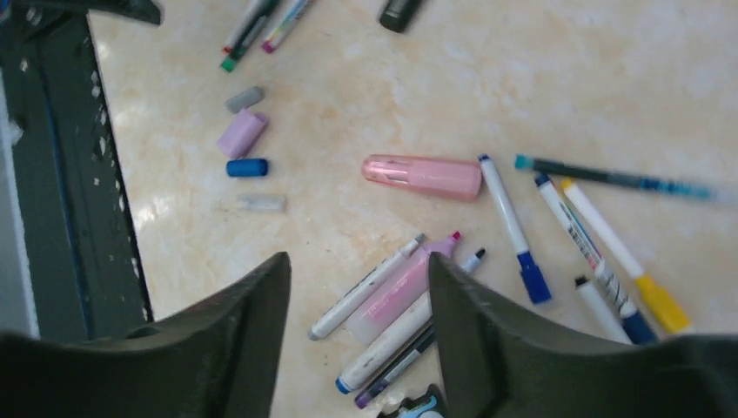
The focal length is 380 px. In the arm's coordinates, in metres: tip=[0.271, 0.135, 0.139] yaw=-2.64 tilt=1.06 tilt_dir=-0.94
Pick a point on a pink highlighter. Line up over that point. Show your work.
Pink highlighter: at (396, 292)
Spot straight below the gripper: (400, 271)
Gap right in the image ≈ -0.003 m
Gap up in the image ≈ -0.013 m
Image right, in the arm's axes = (cos(yaw), sin(yaw)) = (cos(-2.64), sin(-2.64)) = (-0.877, -0.481)
Image up, in the arm's axes = (-sin(yaw), cos(yaw)) = (0.481, -0.877)
Move = gap right * image right + gap up * image up = -0.003 * (-0.877, -0.481) + (-0.013) * (0.481, -0.877) = (-0.004, 0.013) m
Goal = tip + move = (0.271, 0.135) + (-0.004, 0.013) = (0.267, 0.148) m
Distance to move = sqrt((-0.004)^2 + 0.013^2) = 0.014 m
Lined up before the move (within 0.02 m)? 0.014 < 0.02, so yes
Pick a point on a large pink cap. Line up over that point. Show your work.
Large pink cap: at (422, 175)
Spot straight below the gripper: (400, 271)
Gap right in the image ≈ 0.017 m
Gap up in the image ≈ 0.067 m
Image right, in the arm's axes = (cos(yaw), sin(yaw)) = (cos(-2.64), sin(-2.64)) = (-0.877, -0.481)
Image up, in the arm's axes = (-sin(yaw), cos(yaw)) = (0.481, -0.877)
Move = gap right * image right + gap up * image up = 0.017 * (-0.877, -0.481) + 0.067 * (0.481, -0.877) = (0.017, -0.067) m
Goal = tip + move = (0.271, 0.135) + (0.017, -0.067) = (0.288, 0.068) m
Distance to move = sqrt(0.017^2 + (-0.067)^2) = 0.069 m
Lined up before the move (within 0.02 m)? 0.069 >= 0.02, so no
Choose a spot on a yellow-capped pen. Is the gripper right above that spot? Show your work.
Yellow-capped pen: at (622, 256)
Spot straight below the gripper: (400, 271)
Gap right in the image ≈ 0.142 m
Gap up in the image ≈ 0.009 m
Image right, in the arm's axes = (cos(yaw), sin(yaw)) = (cos(-2.64), sin(-2.64)) = (-0.877, -0.481)
Image up, in the arm's axes = (-sin(yaw), cos(yaw)) = (0.481, -0.877)
Move = gap right * image right + gap up * image up = 0.142 * (-0.877, -0.481) + 0.009 * (0.481, -0.877) = (-0.120, -0.076) m
Goal = tip + move = (0.271, 0.135) + (-0.120, -0.076) = (0.151, 0.059) m
Distance to move = sqrt((-0.120)^2 + (-0.076)^2) = 0.142 m
Lined up (within 0.02 m)? 0.142 >= 0.02, so no
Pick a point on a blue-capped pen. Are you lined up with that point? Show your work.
Blue-capped pen: at (514, 231)
Spot straight below the gripper: (400, 271)
Gap right in the image ≈ 0.078 m
Gap up in the image ≈ 0.027 m
Image right, in the arm's axes = (cos(yaw), sin(yaw)) = (cos(-2.64), sin(-2.64)) = (-0.877, -0.481)
Image up, in the arm's axes = (-sin(yaw), cos(yaw)) = (0.481, -0.877)
Move = gap right * image right + gap up * image up = 0.078 * (-0.877, -0.481) + 0.027 * (0.481, -0.877) = (-0.055, -0.061) m
Goal = tip + move = (0.271, 0.135) + (-0.055, -0.061) = (0.216, 0.074) m
Distance to move = sqrt((-0.055)^2 + (-0.061)^2) = 0.082 m
Lined up (within 0.02 m)? 0.082 >= 0.02, so no
